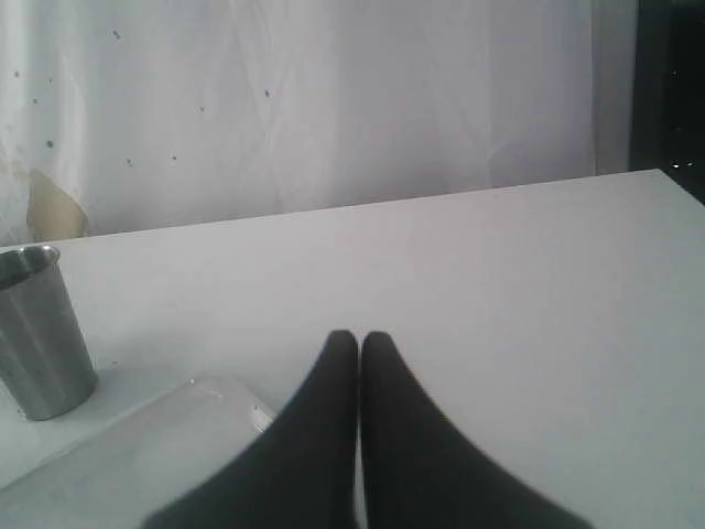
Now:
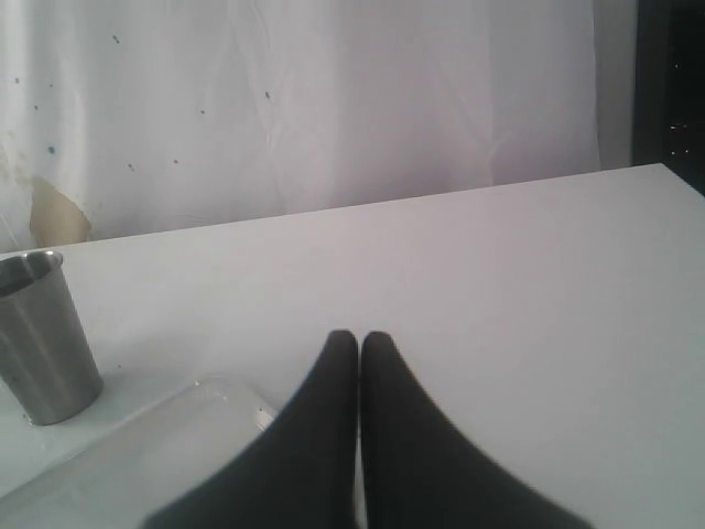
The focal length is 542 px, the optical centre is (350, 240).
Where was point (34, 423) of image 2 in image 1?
[28, 419]
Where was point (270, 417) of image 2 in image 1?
[266, 416]
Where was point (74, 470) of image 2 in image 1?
[67, 466]
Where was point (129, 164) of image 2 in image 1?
[127, 160]
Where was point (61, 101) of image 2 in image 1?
[59, 96]
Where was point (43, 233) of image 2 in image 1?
[40, 227]
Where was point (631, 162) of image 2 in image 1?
[629, 165]
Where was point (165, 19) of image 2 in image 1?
[166, 15]
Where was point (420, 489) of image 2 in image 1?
on the gripper
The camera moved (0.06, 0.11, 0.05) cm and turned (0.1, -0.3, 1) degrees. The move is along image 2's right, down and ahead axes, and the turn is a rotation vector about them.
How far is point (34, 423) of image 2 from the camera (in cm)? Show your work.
Match in image 1: (28, 419)
Lens distortion: small
Without the rotation = (28, 419) rotated by (-0.1, 0.3, -1) degrees = (35, 425)
Shift in y = 425 - 423 = 2 px, too small to triangulate
Depth ≈ 44.7 cm
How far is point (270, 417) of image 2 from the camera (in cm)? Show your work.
Match in image 1: (266, 416)
Lens distortion: small
Without the rotation = (266, 416) rotated by (-0.1, 0.3, -1) degrees = (272, 418)
Shift in x = 272 - 270 = 2 px, too small to triangulate
Depth ≈ 40.3 cm
